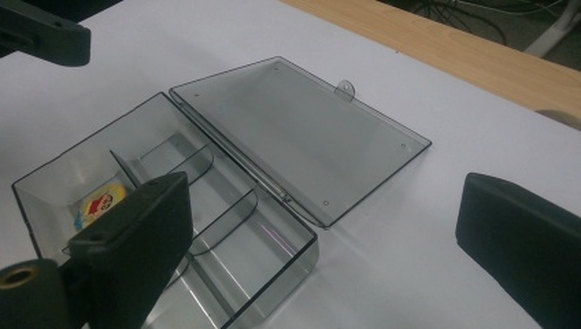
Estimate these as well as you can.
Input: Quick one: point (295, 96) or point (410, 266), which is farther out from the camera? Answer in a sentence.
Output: That would be point (295, 96).
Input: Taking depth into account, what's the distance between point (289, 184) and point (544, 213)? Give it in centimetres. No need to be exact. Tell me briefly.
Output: Looks like 18 centimeters.
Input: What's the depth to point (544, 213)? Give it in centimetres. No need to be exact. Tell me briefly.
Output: Approximately 7 centimeters.
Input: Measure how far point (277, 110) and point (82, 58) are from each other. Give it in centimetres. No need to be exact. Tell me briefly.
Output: About 16 centimeters apart.
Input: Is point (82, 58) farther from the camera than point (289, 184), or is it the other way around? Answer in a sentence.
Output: My answer is point (289, 184).
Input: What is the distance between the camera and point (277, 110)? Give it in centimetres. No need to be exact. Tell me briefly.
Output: 28 centimeters from the camera.
